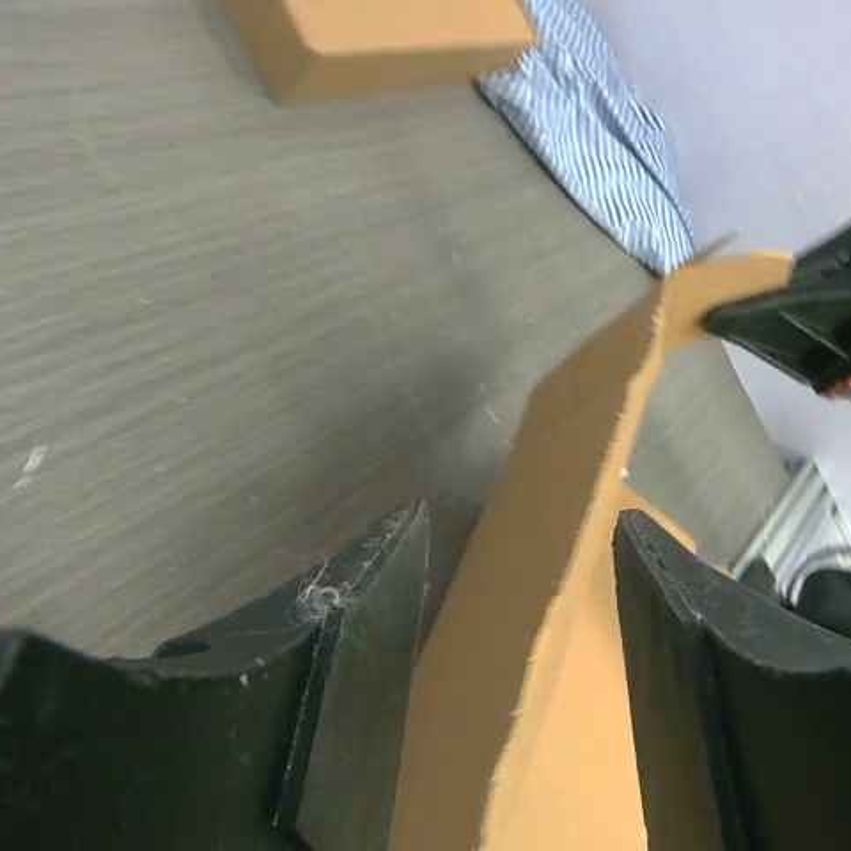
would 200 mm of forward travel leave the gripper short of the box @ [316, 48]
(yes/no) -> Yes.
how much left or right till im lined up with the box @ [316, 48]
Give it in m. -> Left by 0.14 m.
